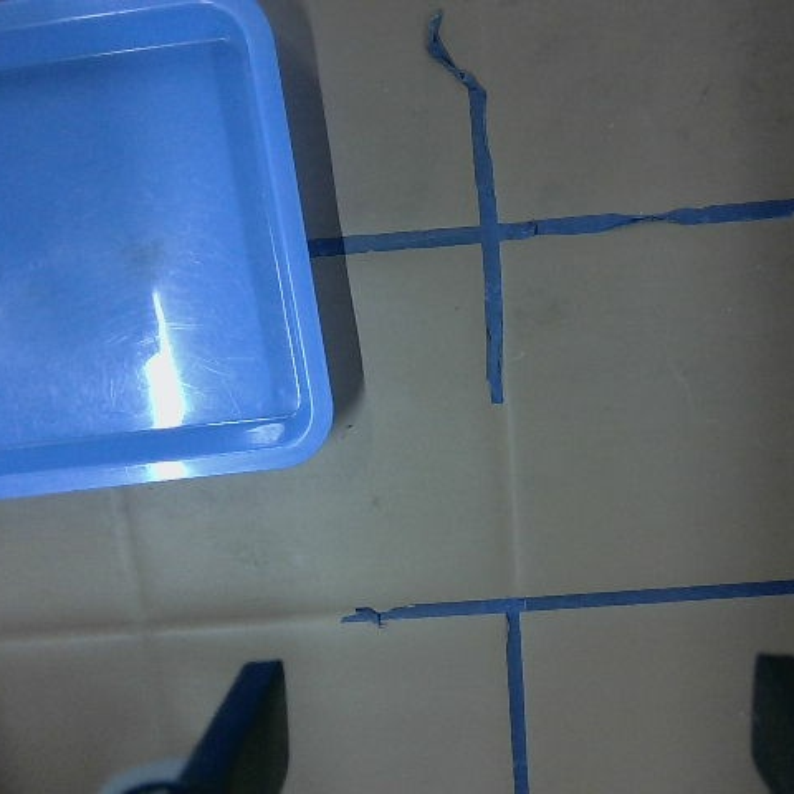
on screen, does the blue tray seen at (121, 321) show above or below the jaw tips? above
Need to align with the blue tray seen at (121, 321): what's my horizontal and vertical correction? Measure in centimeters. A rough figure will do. 21 centimetres to the left, then 7 centimetres up
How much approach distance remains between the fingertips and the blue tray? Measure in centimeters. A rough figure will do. 31 centimetres
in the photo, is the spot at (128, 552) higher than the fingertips yes
